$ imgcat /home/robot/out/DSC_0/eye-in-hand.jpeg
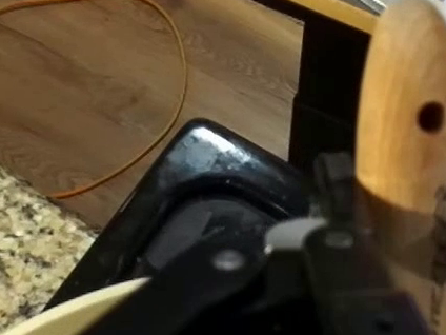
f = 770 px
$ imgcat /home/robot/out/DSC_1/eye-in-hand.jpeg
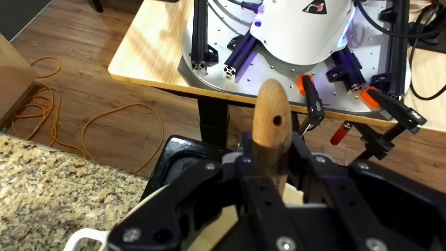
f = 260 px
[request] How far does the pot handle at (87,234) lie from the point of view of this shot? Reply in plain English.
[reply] That's 226 mm.
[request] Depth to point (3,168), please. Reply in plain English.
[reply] Its depth is about 424 mm.
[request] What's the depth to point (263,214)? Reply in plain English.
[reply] Roughly 79 mm.
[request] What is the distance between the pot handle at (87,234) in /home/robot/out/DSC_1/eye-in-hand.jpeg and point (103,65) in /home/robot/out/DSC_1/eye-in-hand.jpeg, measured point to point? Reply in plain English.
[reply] About 1589 mm, straight-line.
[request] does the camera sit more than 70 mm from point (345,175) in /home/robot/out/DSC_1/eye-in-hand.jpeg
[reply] Yes
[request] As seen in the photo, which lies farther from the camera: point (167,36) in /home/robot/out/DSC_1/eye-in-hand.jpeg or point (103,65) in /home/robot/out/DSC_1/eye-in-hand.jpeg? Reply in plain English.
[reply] It's point (103,65) in /home/robot/out/DSC_1/eye-in-hand.jpeg.
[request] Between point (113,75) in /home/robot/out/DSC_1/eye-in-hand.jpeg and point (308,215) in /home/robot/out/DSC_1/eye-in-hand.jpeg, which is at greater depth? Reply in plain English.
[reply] The farther one is point (113,75) in /home/robot/out/DSC_1/eye-in-hand.jpeg.
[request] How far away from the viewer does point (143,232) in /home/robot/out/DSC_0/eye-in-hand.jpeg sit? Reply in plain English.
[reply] Roughly 357 mm from the viewpoint.
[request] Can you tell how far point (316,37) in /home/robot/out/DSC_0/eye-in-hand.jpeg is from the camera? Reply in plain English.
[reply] Close to 567 mm.
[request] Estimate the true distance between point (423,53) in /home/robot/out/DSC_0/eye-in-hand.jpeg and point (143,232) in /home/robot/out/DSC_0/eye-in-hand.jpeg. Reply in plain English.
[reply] roughly 228 mm
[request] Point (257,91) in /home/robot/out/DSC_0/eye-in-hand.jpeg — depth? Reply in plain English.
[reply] That's 1402 mm.
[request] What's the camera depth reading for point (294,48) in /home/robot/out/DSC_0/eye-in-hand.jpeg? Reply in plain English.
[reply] About 1432 mm.
